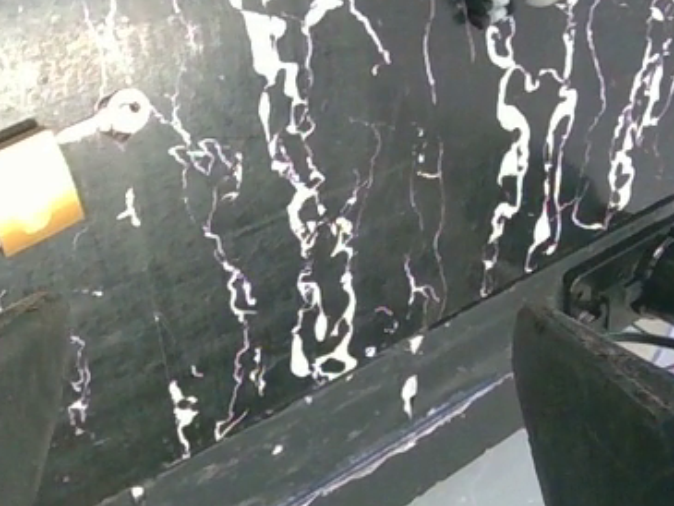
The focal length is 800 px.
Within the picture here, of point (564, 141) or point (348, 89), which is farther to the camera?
point (564, 141)

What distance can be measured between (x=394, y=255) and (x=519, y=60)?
0.120 m

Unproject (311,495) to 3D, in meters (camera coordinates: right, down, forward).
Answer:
(-0.015, 0.132, 0.442)

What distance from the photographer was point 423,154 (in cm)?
39.6

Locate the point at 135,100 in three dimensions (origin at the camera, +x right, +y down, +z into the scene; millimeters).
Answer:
(-74, -56, 288)

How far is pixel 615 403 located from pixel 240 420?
30.1 cm

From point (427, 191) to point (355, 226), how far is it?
0.153 feet

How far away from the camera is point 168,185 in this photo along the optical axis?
0.312 meters

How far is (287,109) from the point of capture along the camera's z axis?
1.093ft

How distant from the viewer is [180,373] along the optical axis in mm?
352

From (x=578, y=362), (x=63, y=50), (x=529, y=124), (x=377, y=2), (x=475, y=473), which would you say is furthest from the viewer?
(x=475, y=473)

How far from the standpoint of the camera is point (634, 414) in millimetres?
98

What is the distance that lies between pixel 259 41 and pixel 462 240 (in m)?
0.179

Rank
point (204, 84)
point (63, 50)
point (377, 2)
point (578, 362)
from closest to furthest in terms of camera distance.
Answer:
point (578, 362), point (63, 50), point (204, 84), point (377, 2)

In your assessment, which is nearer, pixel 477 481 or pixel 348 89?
pixel 348 89

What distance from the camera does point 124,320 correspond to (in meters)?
0.323

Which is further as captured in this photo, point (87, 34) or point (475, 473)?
point (475, 473)

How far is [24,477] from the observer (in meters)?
0.124

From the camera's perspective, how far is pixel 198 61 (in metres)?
0.300

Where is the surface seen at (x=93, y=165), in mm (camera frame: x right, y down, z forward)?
(-90, -32, 288)

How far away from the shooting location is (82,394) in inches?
12.75

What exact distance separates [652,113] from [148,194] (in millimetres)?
347

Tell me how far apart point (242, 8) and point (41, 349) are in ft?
0.669
